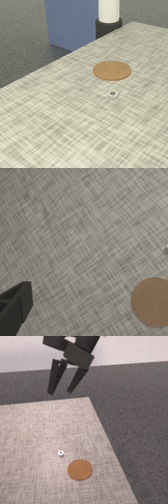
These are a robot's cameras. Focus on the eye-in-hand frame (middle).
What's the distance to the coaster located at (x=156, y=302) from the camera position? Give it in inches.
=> 13.6
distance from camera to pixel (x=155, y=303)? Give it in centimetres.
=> 34.7
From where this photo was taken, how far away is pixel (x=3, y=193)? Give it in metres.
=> 0.528
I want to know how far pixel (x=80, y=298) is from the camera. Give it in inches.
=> 15.9
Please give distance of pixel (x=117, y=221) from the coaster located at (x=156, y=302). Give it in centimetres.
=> 17.9
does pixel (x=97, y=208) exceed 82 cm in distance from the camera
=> No.
